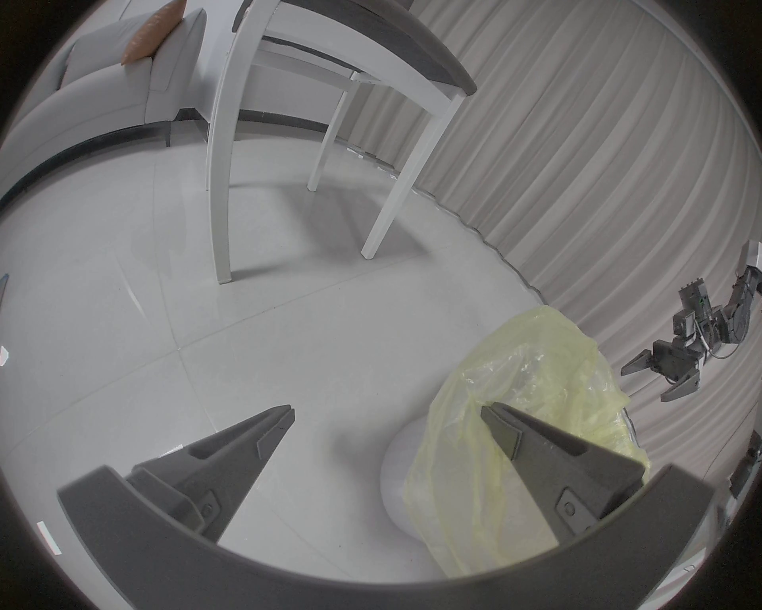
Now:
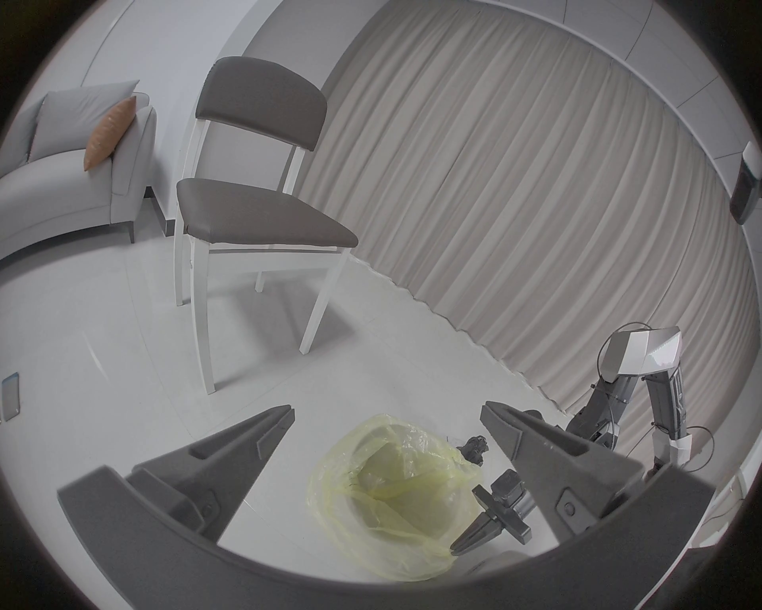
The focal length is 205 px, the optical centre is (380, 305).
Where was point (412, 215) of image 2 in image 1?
[491, 147]
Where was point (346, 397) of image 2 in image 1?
[422, 322]
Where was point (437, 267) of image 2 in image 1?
[517, 208]
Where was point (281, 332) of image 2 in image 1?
[338, 231]
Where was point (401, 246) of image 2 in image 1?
[474, 181]
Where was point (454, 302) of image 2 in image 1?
[530, 253]
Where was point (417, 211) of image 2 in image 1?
[497, 143]
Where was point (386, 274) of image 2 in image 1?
[454, 212]
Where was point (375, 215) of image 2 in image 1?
[447, 144]
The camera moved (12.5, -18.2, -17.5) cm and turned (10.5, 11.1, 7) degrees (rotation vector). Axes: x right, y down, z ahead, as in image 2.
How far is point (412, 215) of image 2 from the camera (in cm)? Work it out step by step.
In image 1: (491, 147)
Lens distortion: too large to triangulate
Depth by eye ≈ 143.6 cm
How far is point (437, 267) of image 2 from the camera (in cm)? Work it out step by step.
In image 1: (517, 208)
Lens distortion: too large to triangulate
Depth by eye ≈ 141.8 cm
